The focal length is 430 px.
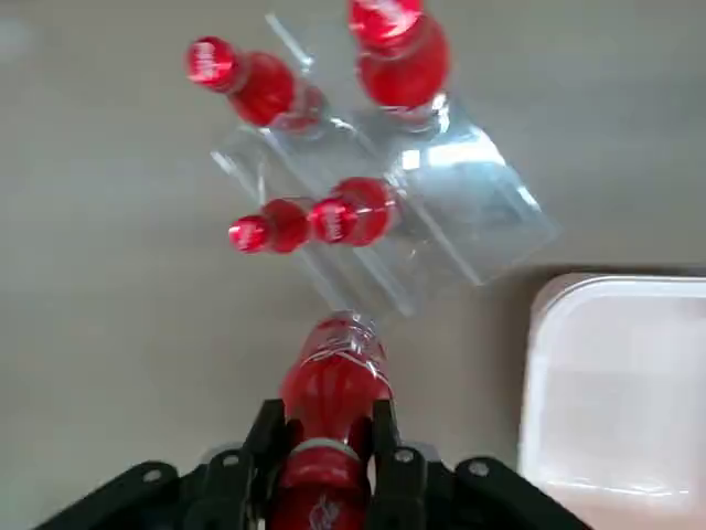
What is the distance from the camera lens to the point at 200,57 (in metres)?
0.237

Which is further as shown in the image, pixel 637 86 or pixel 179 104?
pixel 179 104

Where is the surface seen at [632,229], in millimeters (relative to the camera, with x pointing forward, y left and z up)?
(448, -294, 40)

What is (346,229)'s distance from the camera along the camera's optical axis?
0.241 metres

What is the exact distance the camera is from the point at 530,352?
368mm

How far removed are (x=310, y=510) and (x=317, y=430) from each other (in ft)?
0.102

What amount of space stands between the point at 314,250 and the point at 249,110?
0.249 meters

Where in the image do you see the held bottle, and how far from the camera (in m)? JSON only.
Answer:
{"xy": [331, 381], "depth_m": 0.162}

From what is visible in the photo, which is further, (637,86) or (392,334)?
(392,334)

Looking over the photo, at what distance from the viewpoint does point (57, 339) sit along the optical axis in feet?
2.094

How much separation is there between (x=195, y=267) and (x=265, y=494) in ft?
1.614

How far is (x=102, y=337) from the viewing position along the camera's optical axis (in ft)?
2.035

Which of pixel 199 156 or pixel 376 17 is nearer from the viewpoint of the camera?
pixel 376 17

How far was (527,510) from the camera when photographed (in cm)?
8.6

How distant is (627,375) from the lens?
47.5 cm

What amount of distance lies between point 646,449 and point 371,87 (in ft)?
1.691

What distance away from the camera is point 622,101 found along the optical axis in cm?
42.6

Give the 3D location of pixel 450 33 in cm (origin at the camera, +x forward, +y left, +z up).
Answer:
(44.9, -10.2, 24.7)
